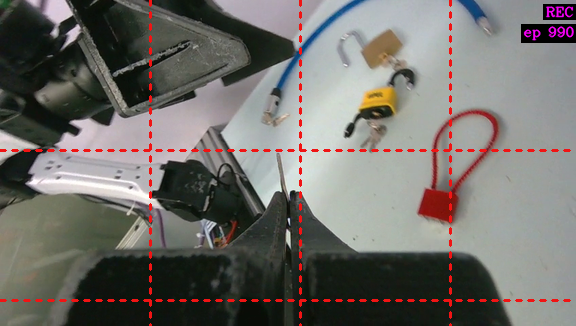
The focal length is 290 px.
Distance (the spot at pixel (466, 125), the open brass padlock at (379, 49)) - 195 mm.
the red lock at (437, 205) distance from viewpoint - 302 mm.
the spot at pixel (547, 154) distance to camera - 272 mm.
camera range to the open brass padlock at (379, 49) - 459 mm.
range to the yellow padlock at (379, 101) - 400 mm.
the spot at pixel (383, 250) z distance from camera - 339 mm.
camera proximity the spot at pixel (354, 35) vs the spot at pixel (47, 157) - The spot at pixel (47, 157).
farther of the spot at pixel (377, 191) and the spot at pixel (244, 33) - The spot at pixel (377, 191).
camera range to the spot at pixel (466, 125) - 335 mm.
